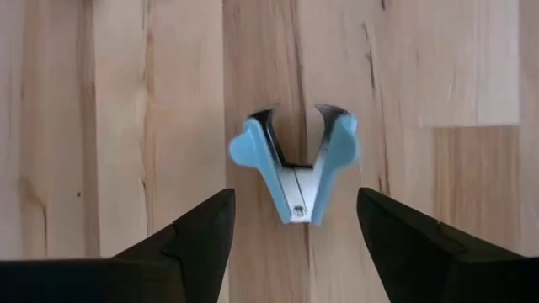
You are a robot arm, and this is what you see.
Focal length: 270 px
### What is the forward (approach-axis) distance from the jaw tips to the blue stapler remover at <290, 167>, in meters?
about 0.022 m

